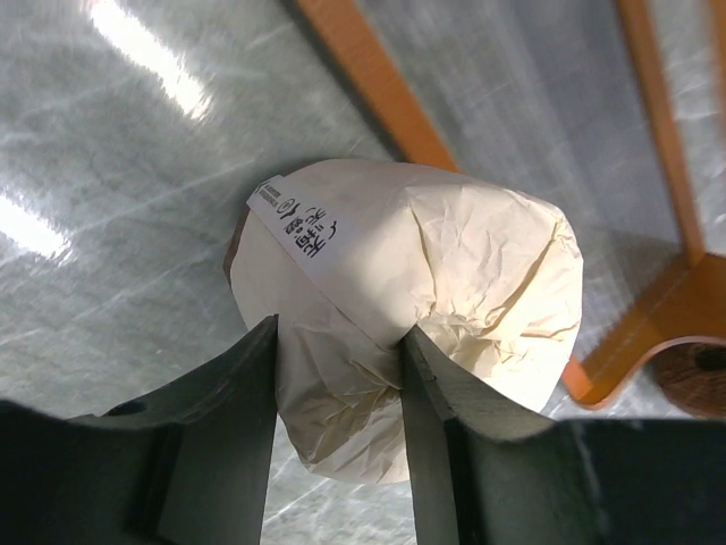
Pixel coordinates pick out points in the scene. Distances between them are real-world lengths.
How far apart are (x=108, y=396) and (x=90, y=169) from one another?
119 millimetres

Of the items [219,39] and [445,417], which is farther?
[219,39]

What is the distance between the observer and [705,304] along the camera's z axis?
38.9 cm

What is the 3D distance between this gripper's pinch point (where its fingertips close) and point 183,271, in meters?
0.120

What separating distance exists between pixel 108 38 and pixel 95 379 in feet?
0.536

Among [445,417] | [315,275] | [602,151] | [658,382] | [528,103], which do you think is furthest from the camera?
[658,382]

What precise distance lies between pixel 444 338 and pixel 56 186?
179mm

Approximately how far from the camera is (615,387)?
0.390 m

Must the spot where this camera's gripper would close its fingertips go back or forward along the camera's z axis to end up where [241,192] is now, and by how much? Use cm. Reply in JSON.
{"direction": "forward", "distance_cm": 7.9}

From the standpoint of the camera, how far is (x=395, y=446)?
144 mm

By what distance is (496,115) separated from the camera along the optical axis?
0.922 feet

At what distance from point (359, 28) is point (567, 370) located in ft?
1.030

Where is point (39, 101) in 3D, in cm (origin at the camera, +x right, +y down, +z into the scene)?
(-13.2, -7.1, 18.0)

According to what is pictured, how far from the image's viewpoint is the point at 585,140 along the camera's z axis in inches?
12.72

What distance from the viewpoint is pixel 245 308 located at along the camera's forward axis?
184 mm

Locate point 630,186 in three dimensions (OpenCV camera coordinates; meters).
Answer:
(0.223, -0.073, 0.365)

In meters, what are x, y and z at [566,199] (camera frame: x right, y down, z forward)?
(0.156, -0.058, 0.336)

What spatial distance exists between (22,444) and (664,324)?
1.553ft

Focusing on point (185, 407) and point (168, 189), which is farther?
point (168, 189)

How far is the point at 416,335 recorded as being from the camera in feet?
0.407

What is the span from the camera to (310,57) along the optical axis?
0.723 ft

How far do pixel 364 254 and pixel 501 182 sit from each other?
0.210 metres

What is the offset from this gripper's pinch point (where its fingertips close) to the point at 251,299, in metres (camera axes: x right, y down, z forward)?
(-0.038, -0.008, 0.028)

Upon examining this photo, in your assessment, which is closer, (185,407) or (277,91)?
(185,407)

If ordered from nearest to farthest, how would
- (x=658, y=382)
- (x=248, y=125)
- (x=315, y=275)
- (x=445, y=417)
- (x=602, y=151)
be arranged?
(x=445, y=417) → (x=315, y=275) → (x=248, y=125) → (x=602, y=151) → (x=658, y=382)

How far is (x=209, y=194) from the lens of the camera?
22.2cm

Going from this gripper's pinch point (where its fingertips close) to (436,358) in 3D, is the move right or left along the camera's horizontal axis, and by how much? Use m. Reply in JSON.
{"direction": "right", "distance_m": 0.024}
